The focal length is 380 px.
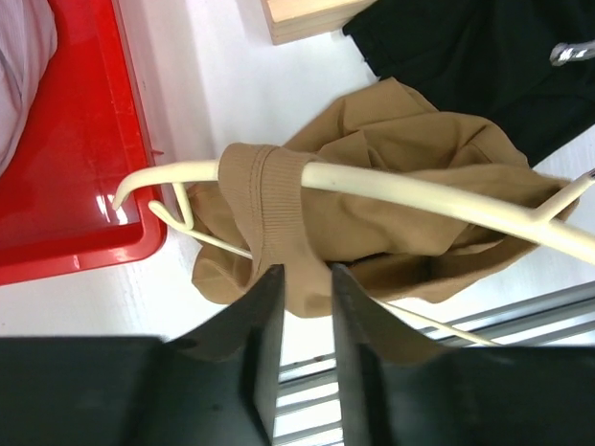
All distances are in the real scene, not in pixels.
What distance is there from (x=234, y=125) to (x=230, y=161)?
17.5cm

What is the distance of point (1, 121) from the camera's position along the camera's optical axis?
283 millimetres

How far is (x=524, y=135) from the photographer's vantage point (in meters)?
0.328

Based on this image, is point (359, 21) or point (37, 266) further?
point (359, 21)

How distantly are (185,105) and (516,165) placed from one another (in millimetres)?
279

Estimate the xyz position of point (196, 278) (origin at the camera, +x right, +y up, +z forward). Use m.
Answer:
(-0.083, -0.046, 0.310)

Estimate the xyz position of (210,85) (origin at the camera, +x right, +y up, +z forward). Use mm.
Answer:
(-75, 118, 321)

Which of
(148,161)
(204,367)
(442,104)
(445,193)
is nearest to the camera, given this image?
(204,367)

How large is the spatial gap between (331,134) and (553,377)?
12.03 inches

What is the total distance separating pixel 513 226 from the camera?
133 mm

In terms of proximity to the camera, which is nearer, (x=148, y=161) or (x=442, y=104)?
(x=148, y=161)

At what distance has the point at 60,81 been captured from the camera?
0.314 m

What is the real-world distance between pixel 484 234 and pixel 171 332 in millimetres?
285

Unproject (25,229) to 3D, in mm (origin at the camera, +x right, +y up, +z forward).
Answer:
(-239, -6, 329)

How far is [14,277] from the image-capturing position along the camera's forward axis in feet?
0.879

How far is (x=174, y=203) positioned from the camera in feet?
1.079

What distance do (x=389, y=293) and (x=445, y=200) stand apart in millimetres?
155

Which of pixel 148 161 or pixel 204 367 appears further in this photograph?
pixel 148 161

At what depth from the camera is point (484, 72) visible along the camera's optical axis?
30.5 centimetres

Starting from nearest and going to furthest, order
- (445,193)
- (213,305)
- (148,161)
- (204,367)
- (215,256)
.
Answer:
1. (204,367)
2. (445,193)
3. (148,161)
4. (215,256)
5. (213,305)

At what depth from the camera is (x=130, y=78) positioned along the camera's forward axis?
25.1 centimetres

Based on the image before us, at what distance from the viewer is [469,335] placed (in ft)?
1.173

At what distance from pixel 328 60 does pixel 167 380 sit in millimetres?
327
